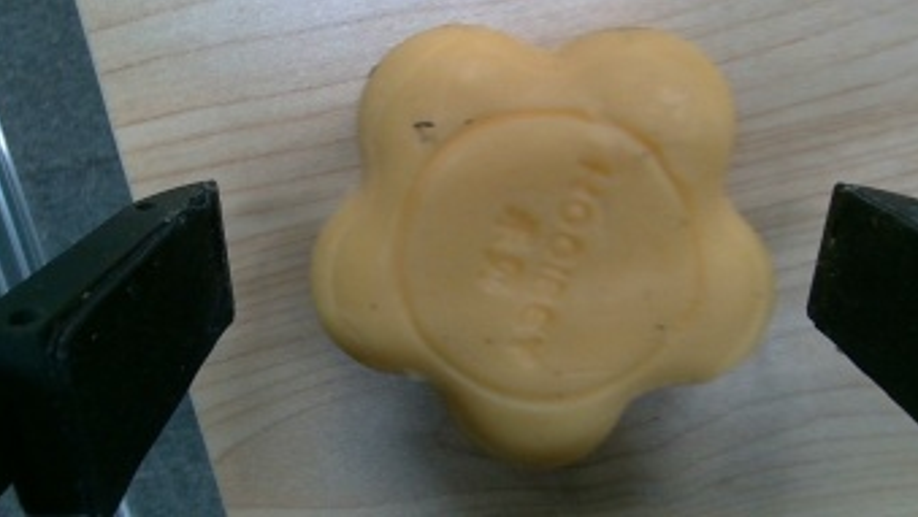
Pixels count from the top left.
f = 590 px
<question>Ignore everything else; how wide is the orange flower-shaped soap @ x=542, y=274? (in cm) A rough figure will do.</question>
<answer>It measures about 6cm.</answer>
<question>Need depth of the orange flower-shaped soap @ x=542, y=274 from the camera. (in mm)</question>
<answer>Around 74mm.</answer>
